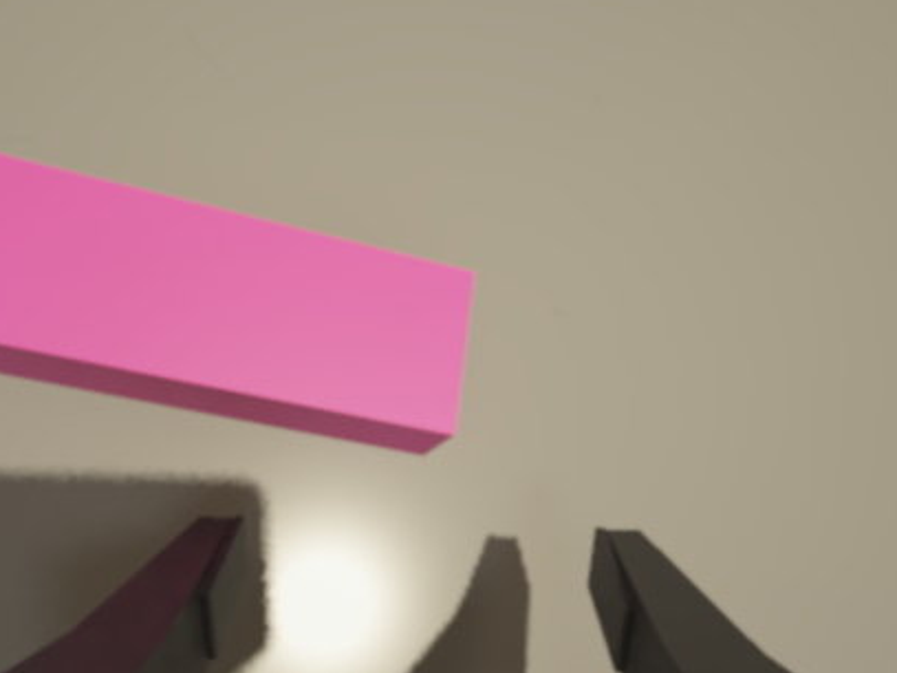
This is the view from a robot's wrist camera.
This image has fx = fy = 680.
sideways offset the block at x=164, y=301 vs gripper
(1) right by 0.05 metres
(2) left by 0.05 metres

(2)

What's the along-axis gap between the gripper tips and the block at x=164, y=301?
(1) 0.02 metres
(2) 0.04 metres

(1)

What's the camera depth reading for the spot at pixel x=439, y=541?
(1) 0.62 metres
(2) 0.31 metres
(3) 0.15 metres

(3)

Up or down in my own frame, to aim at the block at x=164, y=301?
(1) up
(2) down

(1)

